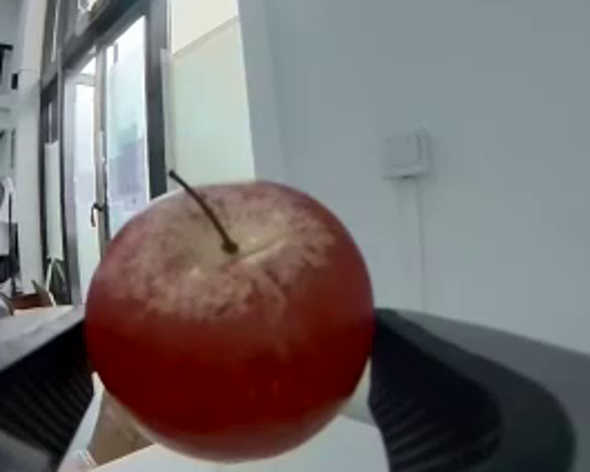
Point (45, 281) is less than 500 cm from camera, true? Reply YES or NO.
YES
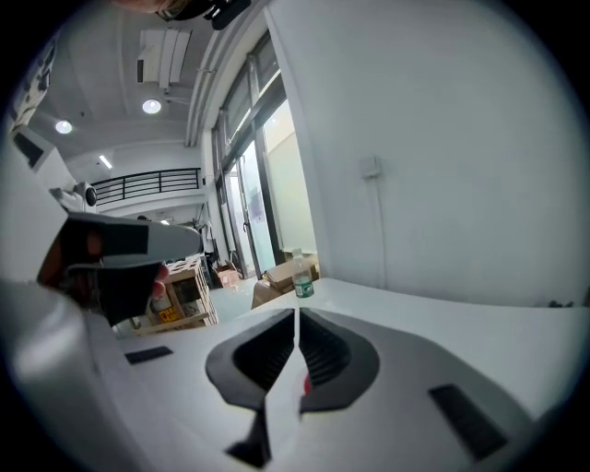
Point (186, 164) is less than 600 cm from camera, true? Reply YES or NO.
YES
